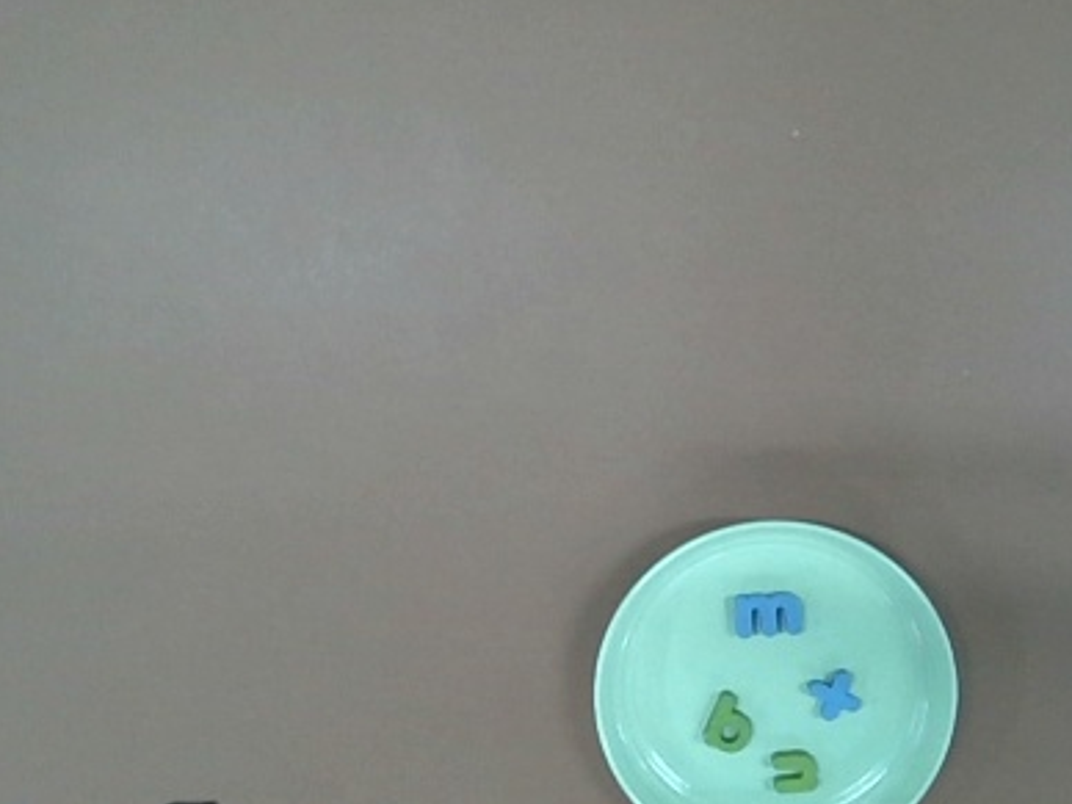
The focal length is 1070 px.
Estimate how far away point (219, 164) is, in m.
0.594
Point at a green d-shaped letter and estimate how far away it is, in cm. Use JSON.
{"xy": [728, 728], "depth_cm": 61.2}
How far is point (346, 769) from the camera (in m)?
0.635
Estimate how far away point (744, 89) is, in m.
0.577
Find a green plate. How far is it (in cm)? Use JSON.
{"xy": [777, 681], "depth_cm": 61.2}
